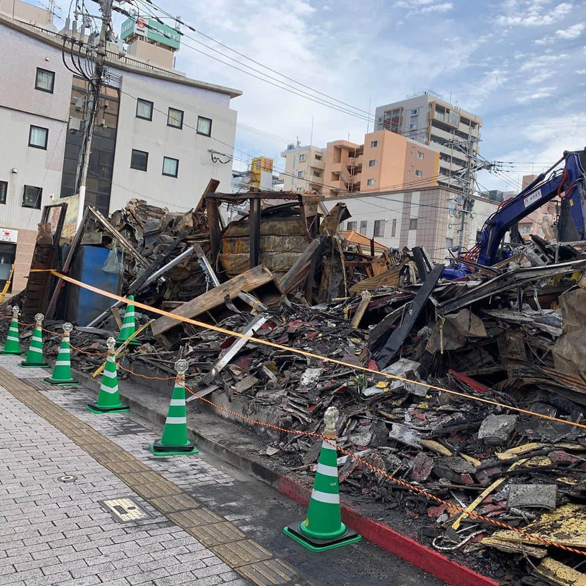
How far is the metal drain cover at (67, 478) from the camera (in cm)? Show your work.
Endpoints: (57, 479), (77, 478)
Actual size ≈ 19.5 cm
Size in pixels = √((77 − 57)² + (479 − 478)²) = 20 px
Focal length ≈ 490 px
Distance = focal length × actual size / size in pixels = 490 × 19.5 / 20 = 477.8 cm
